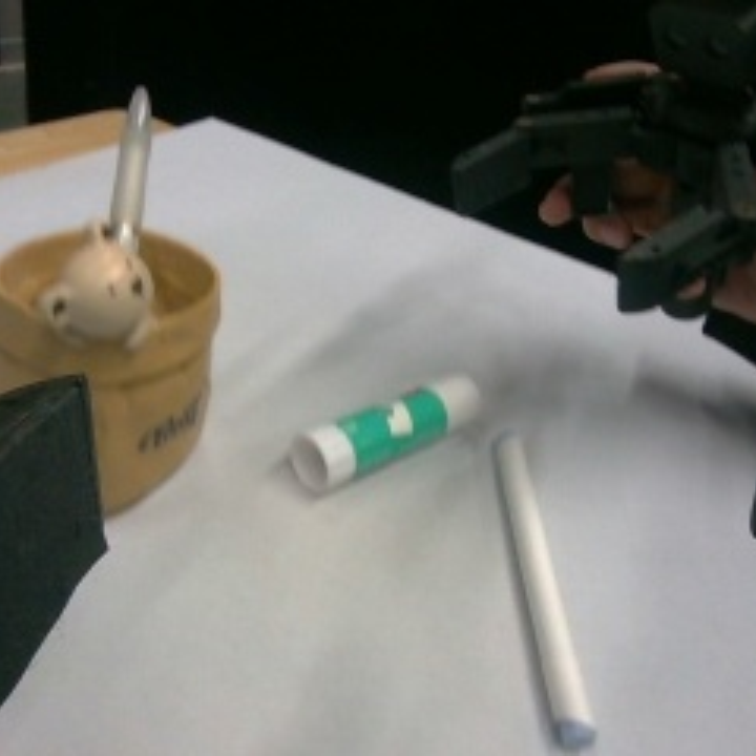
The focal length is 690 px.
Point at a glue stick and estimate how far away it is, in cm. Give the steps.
Pixel: (341, 448)
Edge pixels: (376, 407), (398, 456)
Span in the image = √((398 - 376)² + (456 - 407)²) = 54 px
Actual span ≈ 2.3 cm
Depth = focal length · actual span / span in the image = 690 · 2.3 / 54 = 29.4 cm
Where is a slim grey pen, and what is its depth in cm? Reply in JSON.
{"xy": [133, 159], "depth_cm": 25.4}
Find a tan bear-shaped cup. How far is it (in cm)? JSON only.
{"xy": [146, 376], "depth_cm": 22.0}
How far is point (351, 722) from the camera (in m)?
0.207
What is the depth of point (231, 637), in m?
0.221
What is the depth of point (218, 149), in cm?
56.7
